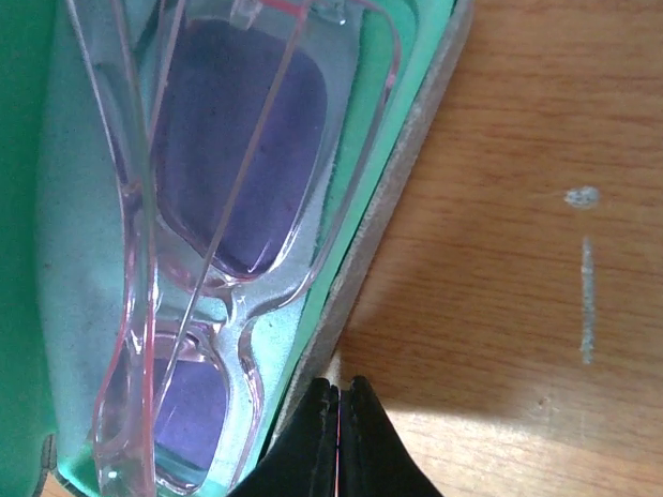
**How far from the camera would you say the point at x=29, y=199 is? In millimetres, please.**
around 113 millimetres

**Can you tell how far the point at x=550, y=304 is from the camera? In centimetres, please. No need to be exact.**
around 8 centimetres

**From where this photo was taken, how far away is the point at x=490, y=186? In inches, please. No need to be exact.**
around 3 inches

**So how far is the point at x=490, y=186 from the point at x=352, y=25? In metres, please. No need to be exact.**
around 0.04 metres

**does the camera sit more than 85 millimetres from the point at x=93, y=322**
yes

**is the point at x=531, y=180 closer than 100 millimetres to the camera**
yes

